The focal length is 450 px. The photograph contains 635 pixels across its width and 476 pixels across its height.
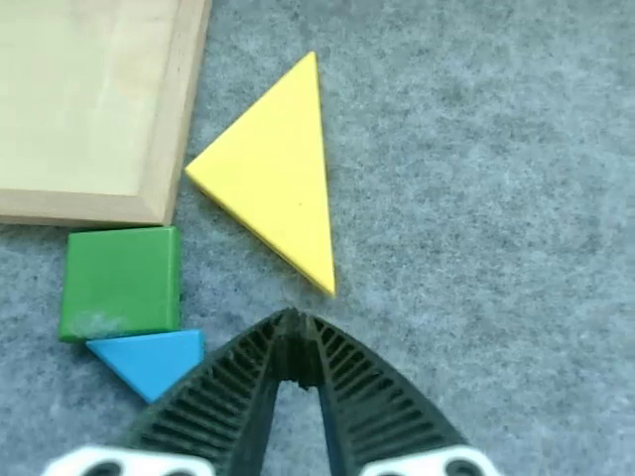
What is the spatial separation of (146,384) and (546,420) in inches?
4.82

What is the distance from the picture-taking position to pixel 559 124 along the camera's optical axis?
0.169m

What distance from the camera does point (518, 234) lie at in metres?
0.156

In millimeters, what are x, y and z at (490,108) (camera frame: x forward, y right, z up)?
(171, 62, 50)

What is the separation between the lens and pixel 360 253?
15.5 cm

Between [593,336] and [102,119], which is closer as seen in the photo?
[593,336]

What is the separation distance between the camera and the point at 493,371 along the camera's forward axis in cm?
14.3

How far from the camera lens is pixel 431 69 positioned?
177 mm

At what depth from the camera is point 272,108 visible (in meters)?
0.162

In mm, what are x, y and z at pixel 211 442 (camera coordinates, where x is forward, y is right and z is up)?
(79, -20, -36)

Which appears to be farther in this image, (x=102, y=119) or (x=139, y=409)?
(x=102, y=119)

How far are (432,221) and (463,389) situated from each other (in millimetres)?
56

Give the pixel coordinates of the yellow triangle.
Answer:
[273,173]

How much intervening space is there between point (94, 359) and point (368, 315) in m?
0.089

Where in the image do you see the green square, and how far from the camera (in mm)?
(122, 284), 142 mm

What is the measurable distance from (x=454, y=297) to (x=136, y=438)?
10.5cm

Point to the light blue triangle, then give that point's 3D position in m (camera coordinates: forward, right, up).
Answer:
(149, 360), at (0.136, -0.054, -0.037)

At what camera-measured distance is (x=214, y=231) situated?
157mm

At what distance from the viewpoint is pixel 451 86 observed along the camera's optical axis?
0.572 feet
